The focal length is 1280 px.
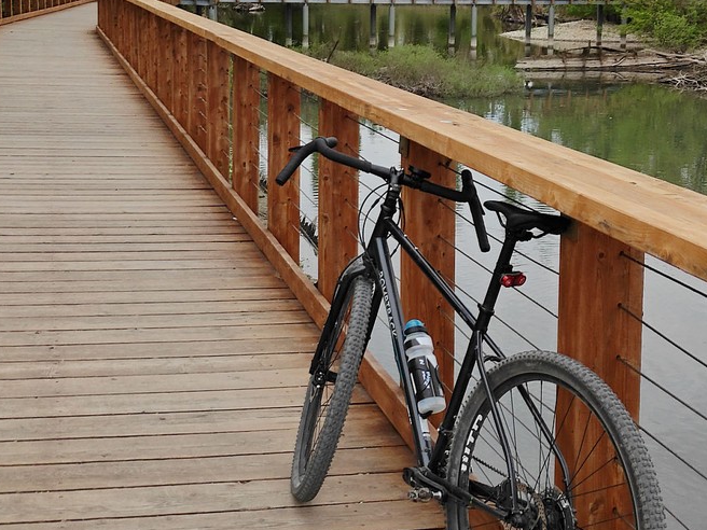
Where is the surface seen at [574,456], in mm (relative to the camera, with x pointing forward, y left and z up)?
(2399, -411, -356)

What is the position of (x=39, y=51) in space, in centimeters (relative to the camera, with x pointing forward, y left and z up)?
(1660, 408, 278)

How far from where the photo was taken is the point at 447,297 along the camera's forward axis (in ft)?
8.83

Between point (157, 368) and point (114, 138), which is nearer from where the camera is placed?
point (157, 368)

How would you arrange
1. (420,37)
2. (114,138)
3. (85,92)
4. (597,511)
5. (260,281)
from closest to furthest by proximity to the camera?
1. (597,511)
2. (260,281)
3. (114,138)
4. (85,92)
5. (420,37)

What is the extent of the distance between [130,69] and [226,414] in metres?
10.7

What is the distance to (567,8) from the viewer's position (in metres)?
51.9

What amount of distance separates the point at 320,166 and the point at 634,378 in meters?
2.40

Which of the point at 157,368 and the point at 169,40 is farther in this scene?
the point at 169,40

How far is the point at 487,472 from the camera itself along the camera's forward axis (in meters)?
9.86

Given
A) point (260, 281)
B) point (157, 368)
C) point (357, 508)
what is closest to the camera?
point (357, 508)

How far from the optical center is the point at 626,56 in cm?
4155

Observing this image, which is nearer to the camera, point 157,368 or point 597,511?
point 597,511

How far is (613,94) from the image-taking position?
3417cm

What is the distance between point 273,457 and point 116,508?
0.53 metres

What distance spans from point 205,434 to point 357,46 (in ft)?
144

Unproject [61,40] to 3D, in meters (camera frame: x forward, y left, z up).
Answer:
(18.81, 4.29, 3.30)

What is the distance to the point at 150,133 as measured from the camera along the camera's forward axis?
31.9ft

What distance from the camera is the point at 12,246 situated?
19.3 ft

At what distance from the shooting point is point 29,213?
21.7 feet

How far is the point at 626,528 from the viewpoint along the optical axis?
226 cm

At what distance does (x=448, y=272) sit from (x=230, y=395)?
907 mm

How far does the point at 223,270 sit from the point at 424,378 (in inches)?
116
